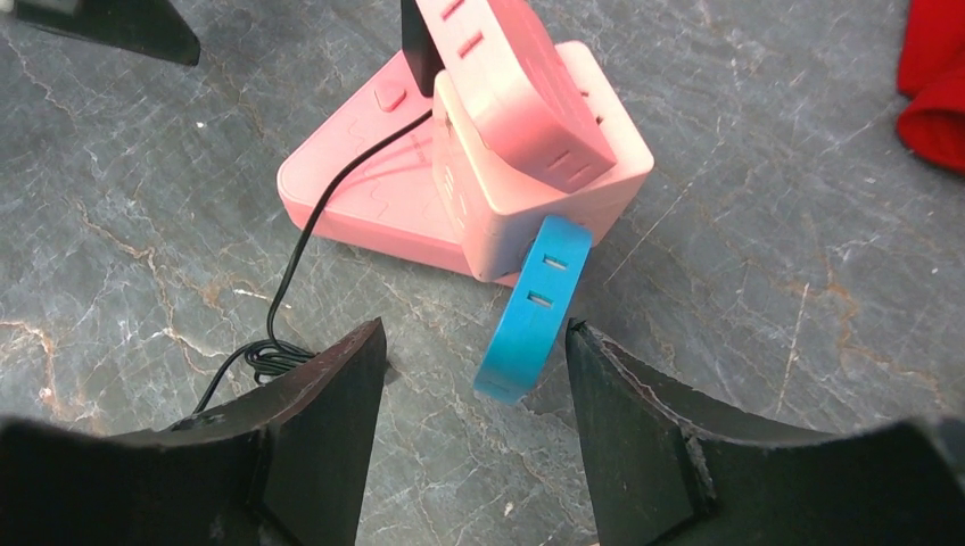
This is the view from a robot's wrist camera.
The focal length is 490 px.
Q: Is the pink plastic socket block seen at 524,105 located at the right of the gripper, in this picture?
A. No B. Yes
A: B
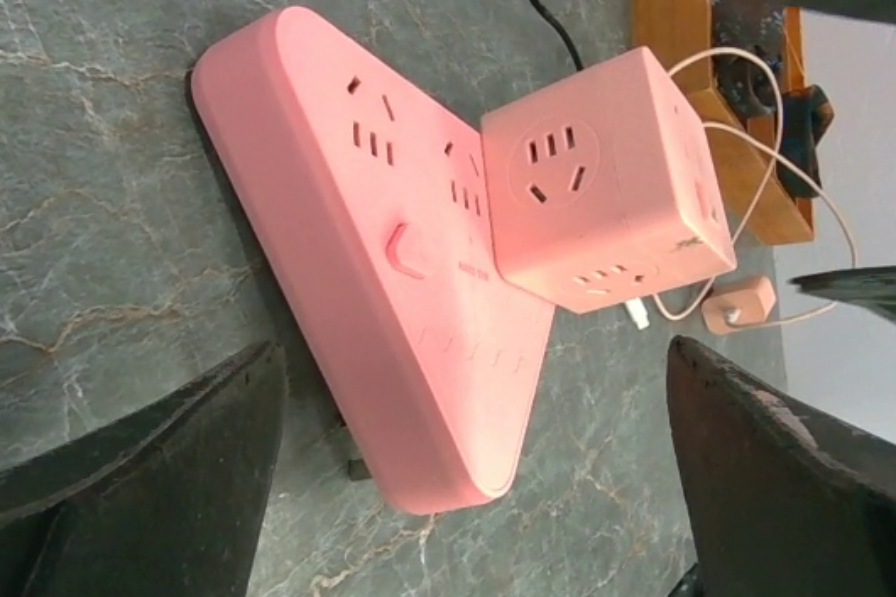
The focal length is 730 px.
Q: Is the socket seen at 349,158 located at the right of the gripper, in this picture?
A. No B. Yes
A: A
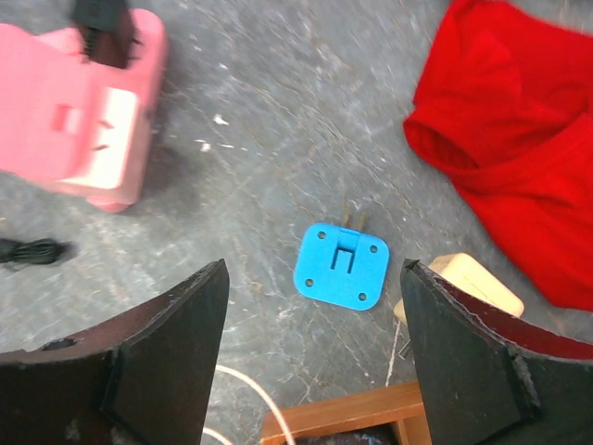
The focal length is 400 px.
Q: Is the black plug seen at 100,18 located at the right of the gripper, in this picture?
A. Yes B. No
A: B
